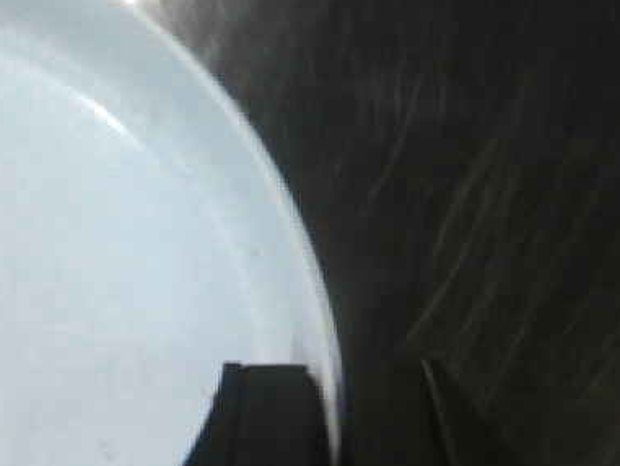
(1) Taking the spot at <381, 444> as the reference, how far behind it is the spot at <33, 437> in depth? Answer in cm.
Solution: 5.1 cm.
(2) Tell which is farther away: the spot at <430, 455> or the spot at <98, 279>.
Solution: The spot at <98, 279>.
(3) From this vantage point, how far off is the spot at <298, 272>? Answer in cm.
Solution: 13.9 cm.
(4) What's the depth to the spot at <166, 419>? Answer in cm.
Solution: 14.6 cm.
